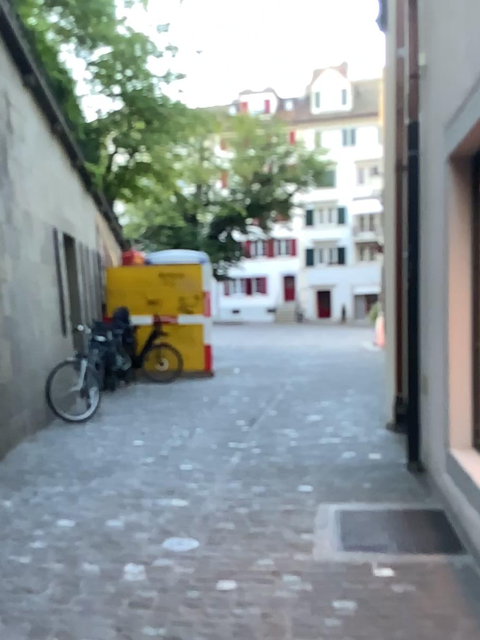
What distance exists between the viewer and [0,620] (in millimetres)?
3254

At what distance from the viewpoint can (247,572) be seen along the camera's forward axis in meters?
3.85

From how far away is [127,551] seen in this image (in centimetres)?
414

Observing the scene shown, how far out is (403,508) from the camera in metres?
4.92

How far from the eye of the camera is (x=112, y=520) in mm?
4698

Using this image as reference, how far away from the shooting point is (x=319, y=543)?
13.9 ft
